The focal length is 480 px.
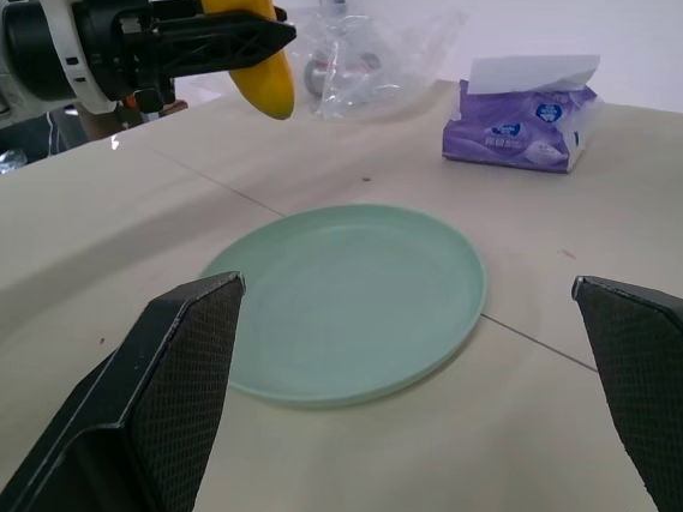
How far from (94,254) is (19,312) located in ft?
0.267

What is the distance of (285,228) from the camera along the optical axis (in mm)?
387

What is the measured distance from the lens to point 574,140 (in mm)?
432

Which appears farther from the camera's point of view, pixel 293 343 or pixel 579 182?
pixel 579 182

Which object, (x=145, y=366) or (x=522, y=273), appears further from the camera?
(x=522, y=273)

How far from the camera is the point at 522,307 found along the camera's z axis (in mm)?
300

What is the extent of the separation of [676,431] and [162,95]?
0.259 m

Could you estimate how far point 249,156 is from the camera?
0.586 meters

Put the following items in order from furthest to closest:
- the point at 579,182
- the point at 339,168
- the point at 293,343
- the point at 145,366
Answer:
1. the point at 339,168
2. the point at 579,182
3. the point at 293,343
4. the point at 145,366

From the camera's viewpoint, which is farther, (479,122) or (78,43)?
(479,122)

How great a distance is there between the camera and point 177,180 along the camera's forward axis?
21.87 inches

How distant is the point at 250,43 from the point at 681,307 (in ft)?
0.771

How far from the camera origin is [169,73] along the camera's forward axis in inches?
9.68

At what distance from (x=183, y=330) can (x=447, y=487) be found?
0.597 ft

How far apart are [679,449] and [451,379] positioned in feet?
0.638

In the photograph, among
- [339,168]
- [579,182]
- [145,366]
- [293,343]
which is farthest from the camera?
[339,168]

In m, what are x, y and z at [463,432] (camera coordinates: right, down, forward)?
(0.061, 0.087, 0.232)

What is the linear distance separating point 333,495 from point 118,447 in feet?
0.596

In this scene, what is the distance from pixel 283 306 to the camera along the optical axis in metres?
0.327

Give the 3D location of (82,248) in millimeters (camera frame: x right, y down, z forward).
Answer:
(-245, -7, 446)

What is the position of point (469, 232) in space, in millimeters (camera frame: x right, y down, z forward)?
(104, -19, 383)

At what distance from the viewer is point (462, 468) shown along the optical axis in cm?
21.6

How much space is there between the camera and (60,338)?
34.0 cm
